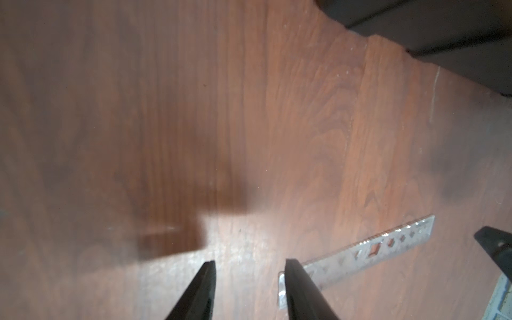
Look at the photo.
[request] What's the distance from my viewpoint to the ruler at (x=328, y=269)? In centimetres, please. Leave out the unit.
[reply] 16.1
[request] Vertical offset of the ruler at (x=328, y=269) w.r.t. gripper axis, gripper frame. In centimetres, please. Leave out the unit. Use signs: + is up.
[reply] -6.5
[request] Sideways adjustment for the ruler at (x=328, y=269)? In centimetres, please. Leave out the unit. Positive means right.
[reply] 6.8
